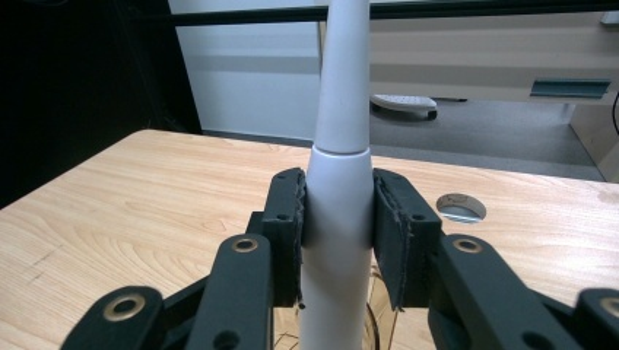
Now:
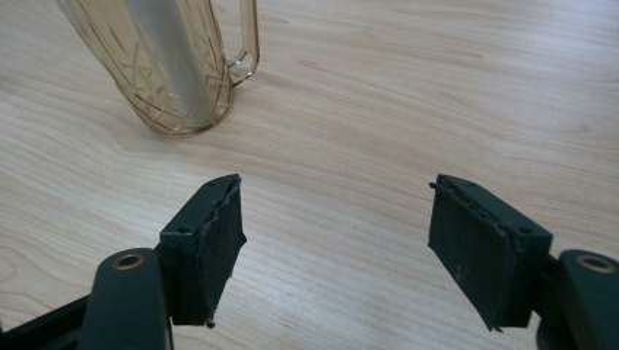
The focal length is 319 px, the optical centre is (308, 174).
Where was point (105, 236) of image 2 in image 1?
out of view
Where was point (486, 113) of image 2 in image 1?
out of view
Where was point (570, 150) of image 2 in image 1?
out of view
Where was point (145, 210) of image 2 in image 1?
out of view
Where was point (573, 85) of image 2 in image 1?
out of view
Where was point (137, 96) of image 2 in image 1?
out of view
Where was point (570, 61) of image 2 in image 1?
out of view
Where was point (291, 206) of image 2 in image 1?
out of view
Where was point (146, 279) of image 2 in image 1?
on the gripper
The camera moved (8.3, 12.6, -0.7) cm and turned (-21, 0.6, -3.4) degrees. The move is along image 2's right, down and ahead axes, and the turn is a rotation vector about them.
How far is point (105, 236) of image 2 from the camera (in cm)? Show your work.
Same point in image 1: out of view, so can't triangulate
Depth by eye ≈ 18.2 cm
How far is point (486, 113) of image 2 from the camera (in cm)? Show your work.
Same point in image 1: out of view, so can't triangulate
Depth by eye ≈ 22.3 cm
